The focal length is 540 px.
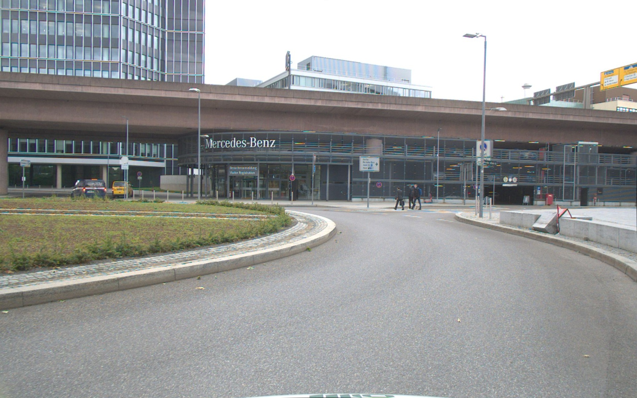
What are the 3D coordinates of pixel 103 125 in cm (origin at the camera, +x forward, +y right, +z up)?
(5980, -2455, 749)

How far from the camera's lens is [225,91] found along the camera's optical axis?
57838 millimetres

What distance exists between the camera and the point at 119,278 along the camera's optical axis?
292 inches

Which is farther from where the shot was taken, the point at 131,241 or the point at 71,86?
the point at 71,86

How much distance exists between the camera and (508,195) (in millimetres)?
73282

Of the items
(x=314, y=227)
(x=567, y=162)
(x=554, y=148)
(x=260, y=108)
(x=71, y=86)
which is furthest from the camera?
(x=554, y=148)

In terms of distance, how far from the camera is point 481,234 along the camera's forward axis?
17964 millimetres

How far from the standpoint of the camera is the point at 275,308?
6.61 metres

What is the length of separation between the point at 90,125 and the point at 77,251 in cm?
5632

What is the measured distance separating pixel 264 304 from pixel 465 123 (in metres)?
65.7

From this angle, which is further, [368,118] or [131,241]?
[368,118]

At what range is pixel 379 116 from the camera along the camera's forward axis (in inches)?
2602

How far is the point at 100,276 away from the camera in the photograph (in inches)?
308

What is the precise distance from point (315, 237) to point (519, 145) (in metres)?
68.9

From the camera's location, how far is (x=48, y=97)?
186 ft

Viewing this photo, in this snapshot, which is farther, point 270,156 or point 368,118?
point 368,118

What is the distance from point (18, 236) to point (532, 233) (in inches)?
581

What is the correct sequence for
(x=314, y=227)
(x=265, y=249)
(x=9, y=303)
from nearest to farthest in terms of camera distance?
(x=9, y=303) → (x=265, y=249) → (x=314, y=227)

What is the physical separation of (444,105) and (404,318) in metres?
60.1

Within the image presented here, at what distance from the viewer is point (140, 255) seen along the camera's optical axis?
929cm

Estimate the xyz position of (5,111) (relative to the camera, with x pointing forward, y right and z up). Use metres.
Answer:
(57.02, -33.88, 8.54)

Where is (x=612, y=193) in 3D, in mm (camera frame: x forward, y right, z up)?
(68801, 37120, 287)

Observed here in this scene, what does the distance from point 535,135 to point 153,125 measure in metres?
48.8
